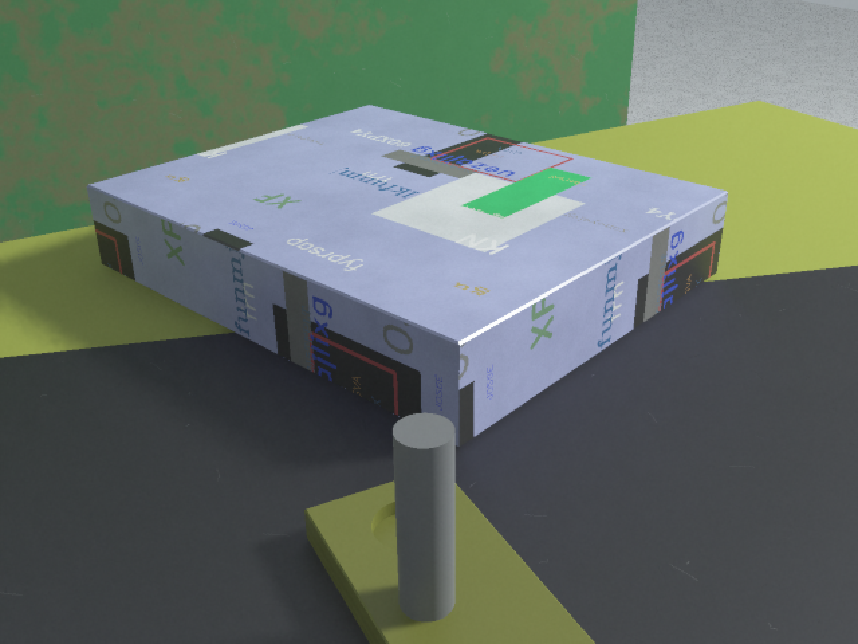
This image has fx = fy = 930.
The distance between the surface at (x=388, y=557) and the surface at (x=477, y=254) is 14.4 centimeters.
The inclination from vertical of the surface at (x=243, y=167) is 90°.
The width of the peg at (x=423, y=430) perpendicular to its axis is 1.5 centimeters.
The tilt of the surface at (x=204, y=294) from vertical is 0°.
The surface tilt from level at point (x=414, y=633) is 0°.
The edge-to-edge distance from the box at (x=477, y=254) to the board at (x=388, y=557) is 2.5 centimeters.
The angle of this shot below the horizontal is 28°.
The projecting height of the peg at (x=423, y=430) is 5.4 centimeters.
